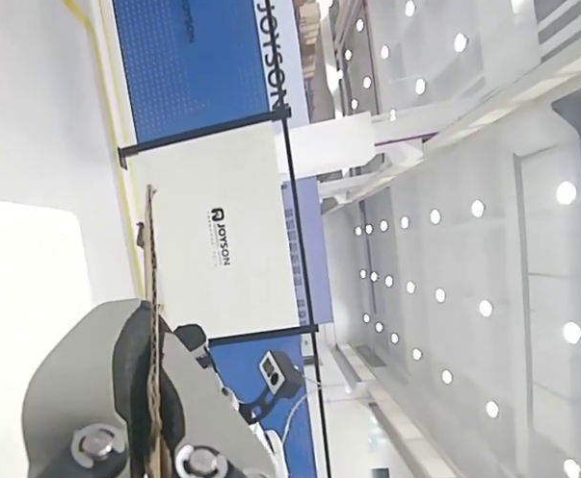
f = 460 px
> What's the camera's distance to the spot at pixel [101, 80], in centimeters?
320.4cm
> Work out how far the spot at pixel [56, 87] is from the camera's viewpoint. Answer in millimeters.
2357mm
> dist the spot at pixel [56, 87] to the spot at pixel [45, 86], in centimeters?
12.7cm
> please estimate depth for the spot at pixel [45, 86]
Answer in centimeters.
223.4cm
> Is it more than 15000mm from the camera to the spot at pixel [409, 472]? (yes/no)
No
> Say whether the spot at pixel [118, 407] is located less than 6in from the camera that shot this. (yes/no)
Yes
